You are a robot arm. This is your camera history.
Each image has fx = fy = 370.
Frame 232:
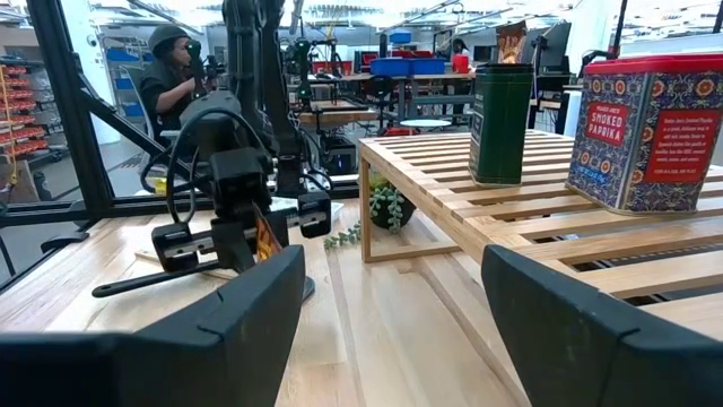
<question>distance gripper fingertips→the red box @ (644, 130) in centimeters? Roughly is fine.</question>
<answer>17 cm.</answer>
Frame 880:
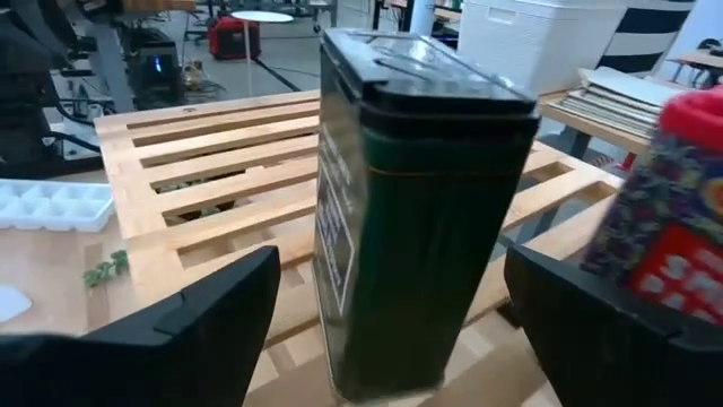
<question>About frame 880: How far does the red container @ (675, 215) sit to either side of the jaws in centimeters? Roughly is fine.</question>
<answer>5 cm to the right.</answer>
